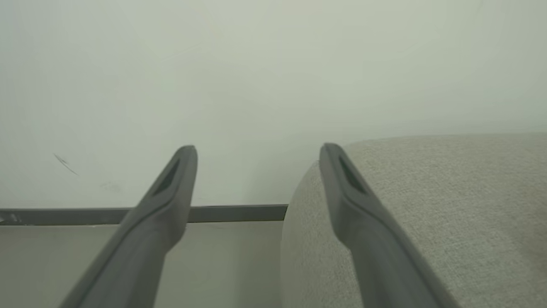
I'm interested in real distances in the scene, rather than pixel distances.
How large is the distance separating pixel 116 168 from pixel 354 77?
1.765 ft

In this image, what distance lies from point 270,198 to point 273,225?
0.078m

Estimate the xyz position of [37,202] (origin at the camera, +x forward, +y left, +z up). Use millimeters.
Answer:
(697, 572, -117)

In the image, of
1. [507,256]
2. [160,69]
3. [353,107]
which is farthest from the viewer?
[353,107]

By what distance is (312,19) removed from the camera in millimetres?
561

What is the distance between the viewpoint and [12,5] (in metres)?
0.501

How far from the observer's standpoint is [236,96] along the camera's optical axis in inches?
24.34

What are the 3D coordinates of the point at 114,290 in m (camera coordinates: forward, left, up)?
(0.062, 0.033, -0.029)

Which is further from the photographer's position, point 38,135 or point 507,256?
point 38,135

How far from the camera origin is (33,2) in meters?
0.502

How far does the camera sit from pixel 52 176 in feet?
2.185

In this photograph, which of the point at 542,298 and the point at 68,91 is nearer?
the point at 542,298

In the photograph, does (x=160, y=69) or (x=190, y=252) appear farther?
(x=190, y=252)

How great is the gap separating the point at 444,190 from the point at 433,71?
39.8cm

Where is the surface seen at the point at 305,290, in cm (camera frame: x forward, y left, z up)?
(32.2, -3.3, -14.2)

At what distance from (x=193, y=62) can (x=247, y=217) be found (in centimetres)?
39.6

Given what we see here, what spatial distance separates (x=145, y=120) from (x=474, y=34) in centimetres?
63.6

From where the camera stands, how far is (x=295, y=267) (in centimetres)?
36.4

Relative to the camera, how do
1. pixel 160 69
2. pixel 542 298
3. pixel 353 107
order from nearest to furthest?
pixel 542 298 < pixel 160 69 < pixel 353 107

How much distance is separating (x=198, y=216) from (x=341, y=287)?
556 mm

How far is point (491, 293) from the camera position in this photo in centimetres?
21.2

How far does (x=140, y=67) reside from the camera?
572 millimetres

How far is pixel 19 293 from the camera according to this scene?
0.559 meters
